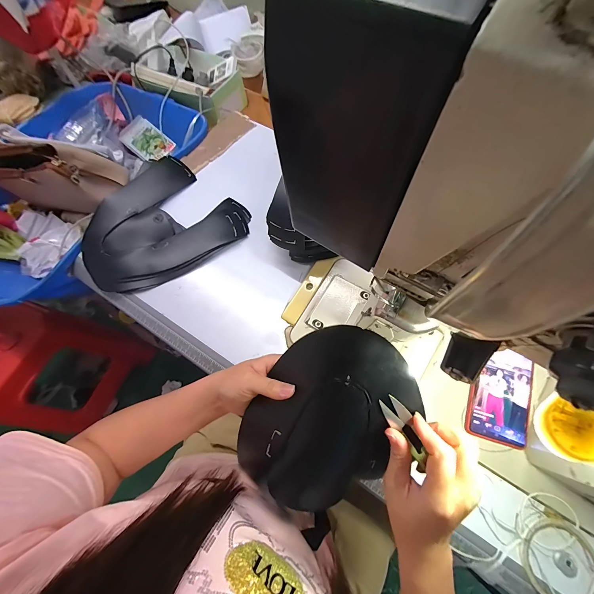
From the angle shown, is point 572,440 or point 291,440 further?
point 291,440

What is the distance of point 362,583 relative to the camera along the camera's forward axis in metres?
0.443

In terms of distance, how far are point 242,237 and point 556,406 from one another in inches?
19.53

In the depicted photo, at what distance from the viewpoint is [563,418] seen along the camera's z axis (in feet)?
0.541

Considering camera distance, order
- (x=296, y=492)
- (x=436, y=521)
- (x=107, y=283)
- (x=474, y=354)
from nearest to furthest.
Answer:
1. (x=474, y=354)
2. (x=436, y=521)
3. (x=296, y=492)
4. (x=107, y=283)

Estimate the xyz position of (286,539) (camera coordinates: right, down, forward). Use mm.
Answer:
(-12, 277, 320)

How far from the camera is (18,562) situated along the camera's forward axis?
0.567ft

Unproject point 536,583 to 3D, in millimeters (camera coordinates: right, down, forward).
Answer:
(294, 351, 345)

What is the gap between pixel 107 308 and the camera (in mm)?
1332

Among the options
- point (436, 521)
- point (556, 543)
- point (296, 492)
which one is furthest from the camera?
point (556, 543)

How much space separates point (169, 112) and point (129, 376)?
3.226 ft

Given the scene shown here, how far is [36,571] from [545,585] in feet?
1.731

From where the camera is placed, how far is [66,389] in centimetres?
119.4

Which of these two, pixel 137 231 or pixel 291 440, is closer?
pixel 291 440

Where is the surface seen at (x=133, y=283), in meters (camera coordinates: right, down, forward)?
(-0.293, -0.024, 0.503)

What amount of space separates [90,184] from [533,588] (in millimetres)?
1050

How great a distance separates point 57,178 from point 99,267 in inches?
10.13

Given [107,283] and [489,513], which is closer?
[489,513]

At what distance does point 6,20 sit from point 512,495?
1196mm

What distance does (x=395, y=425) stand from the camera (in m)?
0.260

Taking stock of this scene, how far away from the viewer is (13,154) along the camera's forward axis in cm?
56.4

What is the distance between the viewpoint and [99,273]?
0.521 m

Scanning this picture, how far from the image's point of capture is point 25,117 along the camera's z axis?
72.3 cm
